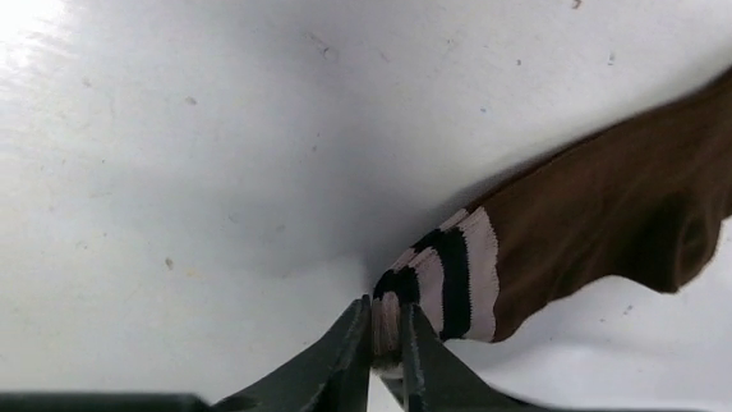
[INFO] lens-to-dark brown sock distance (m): 0.20
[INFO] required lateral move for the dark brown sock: right
